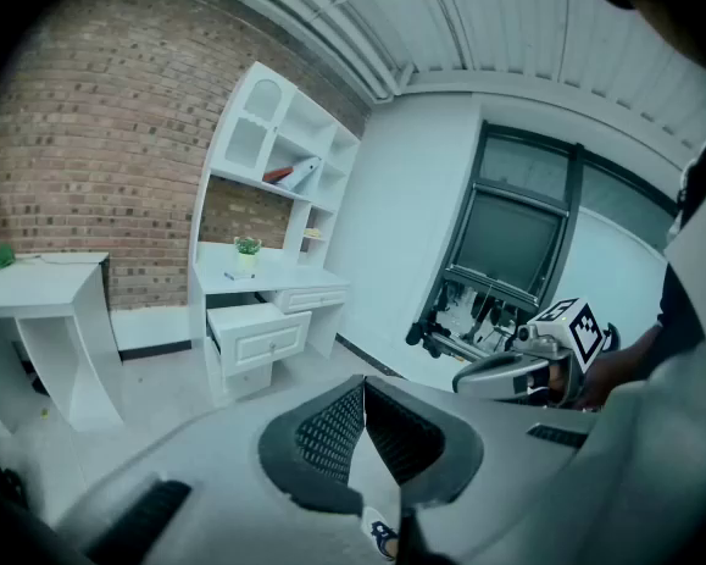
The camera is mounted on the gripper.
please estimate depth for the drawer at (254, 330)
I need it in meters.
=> 0.617 m.
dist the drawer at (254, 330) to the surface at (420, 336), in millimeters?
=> 1285 mm.
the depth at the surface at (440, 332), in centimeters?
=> 147.2 cm.
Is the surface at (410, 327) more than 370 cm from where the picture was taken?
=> No.
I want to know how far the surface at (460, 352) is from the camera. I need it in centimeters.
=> 133.6 cm.
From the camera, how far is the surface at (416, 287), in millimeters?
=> 1444 mm.
